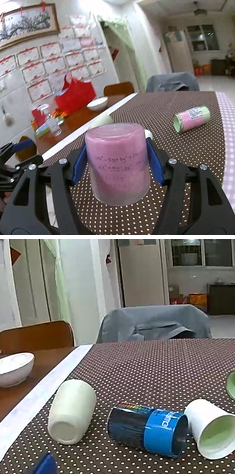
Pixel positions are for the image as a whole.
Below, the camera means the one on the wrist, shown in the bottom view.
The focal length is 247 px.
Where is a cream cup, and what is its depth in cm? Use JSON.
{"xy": [72, 416], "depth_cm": 37.2}
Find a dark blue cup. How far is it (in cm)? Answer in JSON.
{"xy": [148, 430], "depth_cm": 33.2}
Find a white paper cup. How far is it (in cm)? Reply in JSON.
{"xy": [214, 434], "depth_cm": 34.6}
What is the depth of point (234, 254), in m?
4.318
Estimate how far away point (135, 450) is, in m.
0.376
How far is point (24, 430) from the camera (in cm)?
43.7
